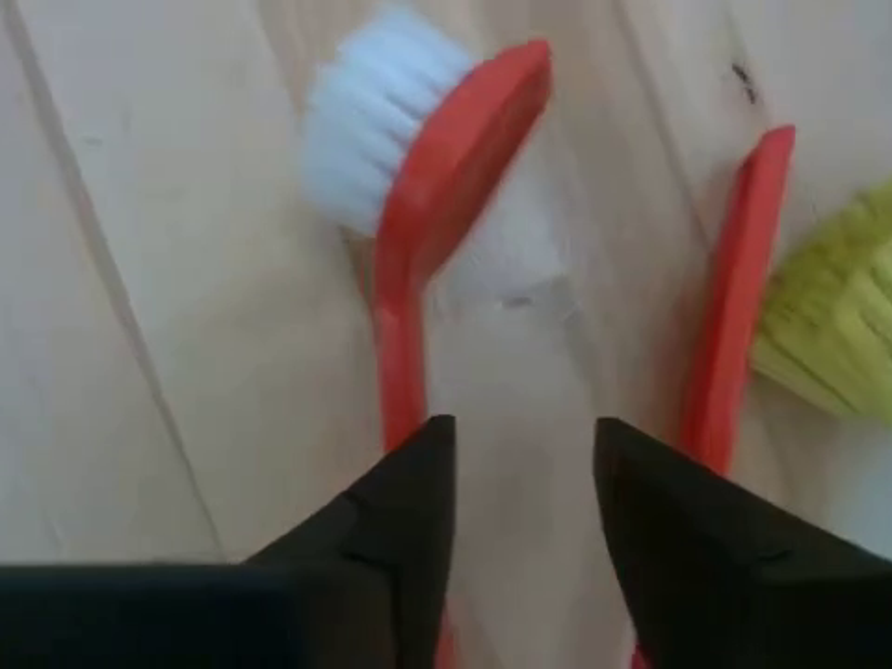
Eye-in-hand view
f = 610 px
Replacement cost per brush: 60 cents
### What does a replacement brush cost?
60 cents

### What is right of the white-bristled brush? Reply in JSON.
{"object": "brush with yellow-green bristles", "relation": "right of", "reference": "white-bristled brush"}

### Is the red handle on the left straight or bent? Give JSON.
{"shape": "bent"}

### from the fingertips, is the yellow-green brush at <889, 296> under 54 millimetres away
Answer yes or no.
No

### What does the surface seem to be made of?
Wooden planks

